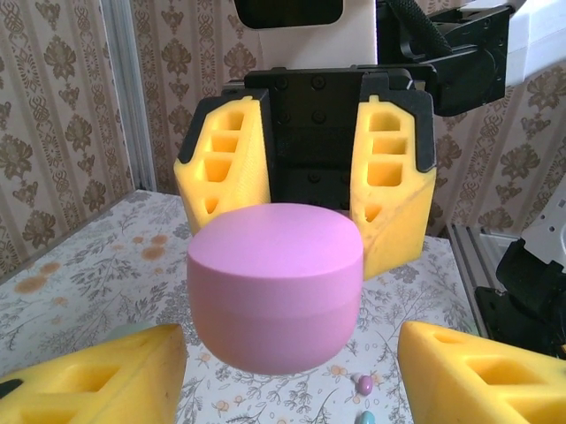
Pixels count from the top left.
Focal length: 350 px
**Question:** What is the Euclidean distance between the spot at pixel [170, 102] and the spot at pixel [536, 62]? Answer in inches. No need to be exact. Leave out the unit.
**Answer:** 28

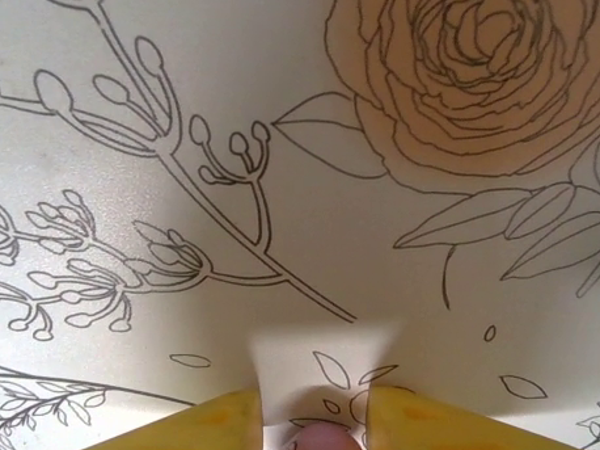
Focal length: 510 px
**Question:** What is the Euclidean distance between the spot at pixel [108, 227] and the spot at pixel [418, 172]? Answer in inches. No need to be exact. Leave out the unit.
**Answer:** 2

